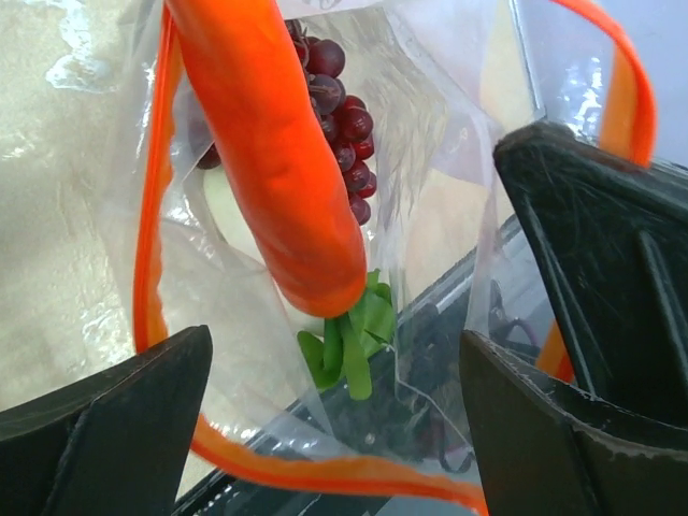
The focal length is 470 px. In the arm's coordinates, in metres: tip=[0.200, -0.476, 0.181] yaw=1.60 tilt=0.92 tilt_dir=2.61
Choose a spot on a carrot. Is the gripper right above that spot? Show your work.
Carrot: pixel (329, 263)
Going straight down, the gripper lands at: (184, 276)
Gap right in the picture ≈ 0.019 m
Gap up in the picture ≈ 0.019 m
Picture right, in the arm's axes = (cos(yaw), sin(yaw)) = (cos(1.60), sin(1.60)) = (-0.029, 1.000)
Picture up, in the arm's axes = (-sin(yaw), cos(yaw)) = (-1.000, -0.029)
Move = gap right * picture right + gap up * picture up = 0.019 * (-0.029, 1.000) + 0.019 * (-1.000, -0.029) = (-0.020, 0.018) m
New position = tip + move = (0.200, -0.476) + (-0.020, 0.018) = (0.180, -0.458) m
Length of the move = sqrt((-0.020)^2 + 0.018^2) = 0.027 m
Lined up (within 0.02 m)? 0.027 >= 0.02, so no
